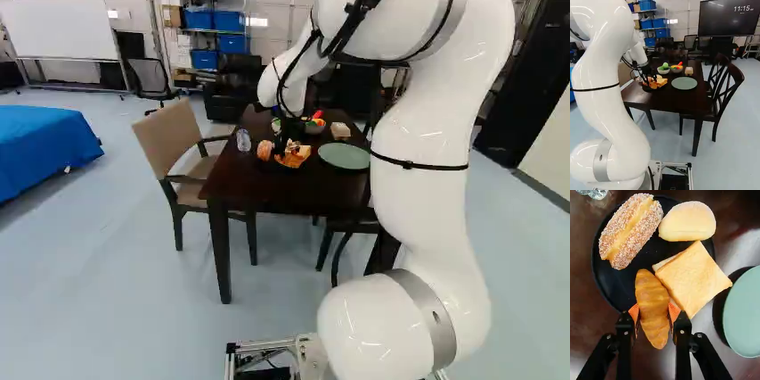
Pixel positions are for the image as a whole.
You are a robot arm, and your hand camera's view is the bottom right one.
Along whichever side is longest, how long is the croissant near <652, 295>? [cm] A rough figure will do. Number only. 14
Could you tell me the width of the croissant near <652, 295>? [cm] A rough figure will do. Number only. 5
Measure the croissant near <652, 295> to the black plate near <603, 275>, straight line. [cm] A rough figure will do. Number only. 10
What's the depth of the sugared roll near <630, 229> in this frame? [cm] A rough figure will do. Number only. 15
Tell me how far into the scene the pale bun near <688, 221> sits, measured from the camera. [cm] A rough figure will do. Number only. 18
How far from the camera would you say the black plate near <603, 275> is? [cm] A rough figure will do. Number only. 20
